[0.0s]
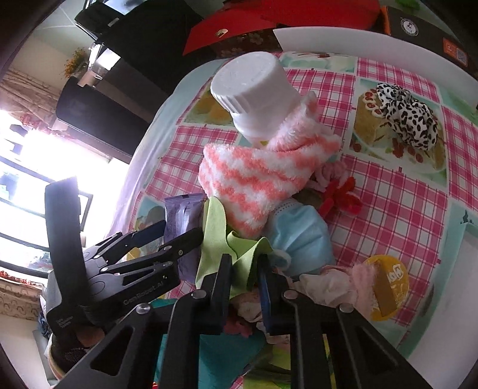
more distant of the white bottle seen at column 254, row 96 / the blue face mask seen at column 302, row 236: The blue face mask
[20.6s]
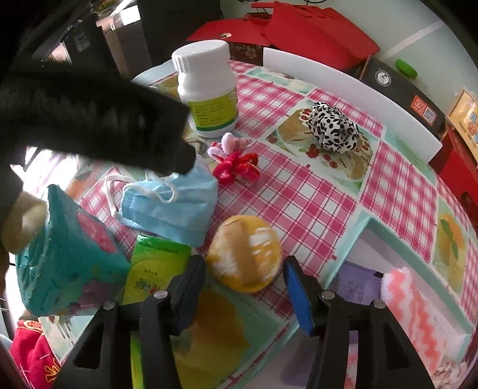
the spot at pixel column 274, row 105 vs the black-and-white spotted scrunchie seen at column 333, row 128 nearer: The black-and-white spotted scrunchie seen at column 333, row 128
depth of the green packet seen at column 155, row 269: 11 centimetres
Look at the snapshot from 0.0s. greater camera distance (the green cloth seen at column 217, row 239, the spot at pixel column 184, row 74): The spot at pixel column 184, row 74
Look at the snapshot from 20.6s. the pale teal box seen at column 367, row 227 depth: 12 centimetres
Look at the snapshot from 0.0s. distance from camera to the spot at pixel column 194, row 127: 25 centimetres
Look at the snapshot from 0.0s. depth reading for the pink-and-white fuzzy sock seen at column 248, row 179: 13 centimetres
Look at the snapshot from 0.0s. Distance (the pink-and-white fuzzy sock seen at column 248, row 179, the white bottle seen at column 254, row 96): 6 centimetres
